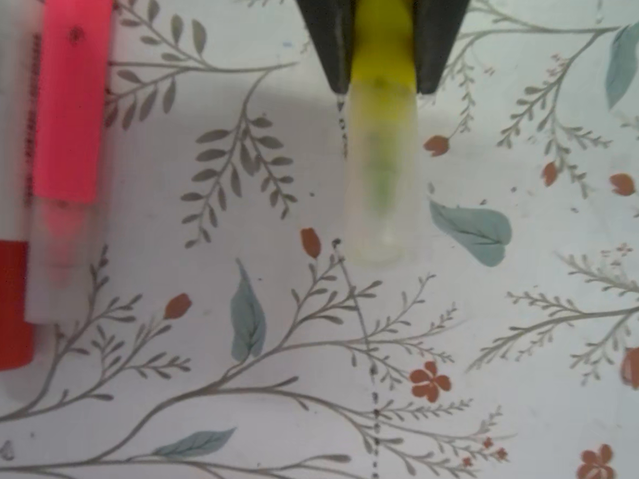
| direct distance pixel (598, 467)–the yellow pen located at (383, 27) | 0.16 m |
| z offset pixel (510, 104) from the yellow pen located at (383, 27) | 0.04 m |
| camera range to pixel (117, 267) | 0.14 m |
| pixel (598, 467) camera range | 0.12 m |
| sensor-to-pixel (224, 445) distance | 0.13 m |
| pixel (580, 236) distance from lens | 0.12 m |
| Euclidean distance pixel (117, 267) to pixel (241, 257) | 0.04 m |
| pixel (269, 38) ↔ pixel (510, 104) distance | 0.08 m |
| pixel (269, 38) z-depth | 0.13 m |
